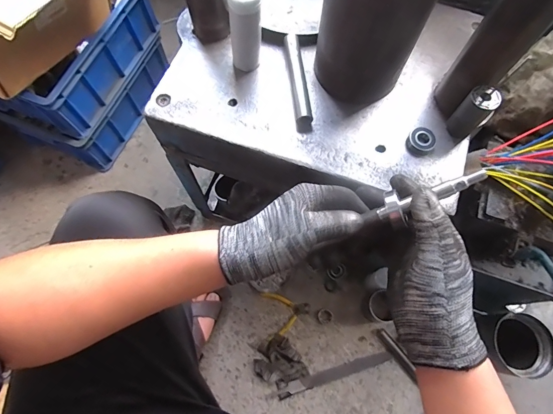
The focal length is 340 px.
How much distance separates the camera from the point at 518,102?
0.577m

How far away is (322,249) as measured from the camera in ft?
1.157

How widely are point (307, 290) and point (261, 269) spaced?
55.4 cm

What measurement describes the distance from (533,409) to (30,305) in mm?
1006

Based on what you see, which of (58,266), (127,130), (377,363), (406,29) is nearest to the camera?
(58,266)

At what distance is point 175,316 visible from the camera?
1.408ft

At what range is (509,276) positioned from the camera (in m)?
0.606

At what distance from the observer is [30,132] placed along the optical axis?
33.68 inches

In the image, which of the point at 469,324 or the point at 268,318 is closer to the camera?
the point at 469,324

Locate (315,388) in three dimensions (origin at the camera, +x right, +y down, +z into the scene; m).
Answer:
(0.089, 0.406, 0.773)

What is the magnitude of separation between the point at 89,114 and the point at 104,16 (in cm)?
22.1

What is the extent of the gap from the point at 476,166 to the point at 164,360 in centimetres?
53.7

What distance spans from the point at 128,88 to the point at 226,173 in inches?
19.60

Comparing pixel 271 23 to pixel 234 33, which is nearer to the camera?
pixel 234 33

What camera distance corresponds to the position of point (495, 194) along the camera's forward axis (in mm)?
551

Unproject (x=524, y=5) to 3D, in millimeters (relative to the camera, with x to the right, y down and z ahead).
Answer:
(259, -211, 346)

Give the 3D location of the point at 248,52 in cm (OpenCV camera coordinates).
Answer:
(-4.0, -22.6, 50.1)

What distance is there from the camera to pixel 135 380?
0.400 meters

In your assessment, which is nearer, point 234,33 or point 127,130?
point 234,33

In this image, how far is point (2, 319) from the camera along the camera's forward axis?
0.296 metres

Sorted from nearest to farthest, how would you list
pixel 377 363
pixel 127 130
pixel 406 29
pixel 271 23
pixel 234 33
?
pixel 406 29
pixel 234 33
pixel 271 23
pixel 377 363
pixel 127 130

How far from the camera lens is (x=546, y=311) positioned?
85.1cm

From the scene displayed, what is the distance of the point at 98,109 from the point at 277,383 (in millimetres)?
758
